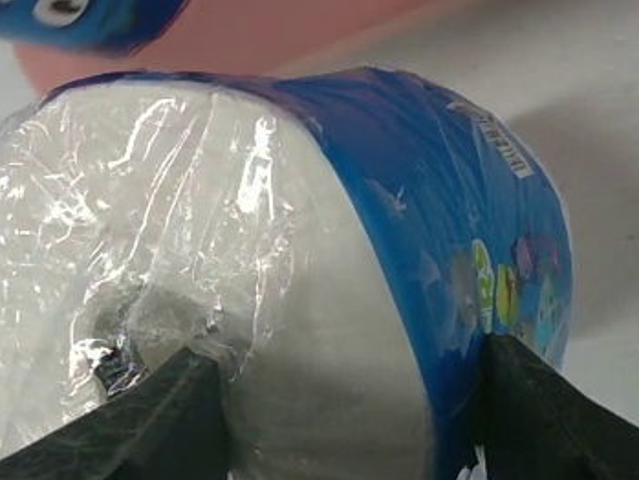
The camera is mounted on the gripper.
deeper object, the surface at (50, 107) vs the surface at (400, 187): the surface at (50, 107)
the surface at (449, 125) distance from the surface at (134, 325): 72 millimetres
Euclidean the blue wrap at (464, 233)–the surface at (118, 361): 67 millimetres
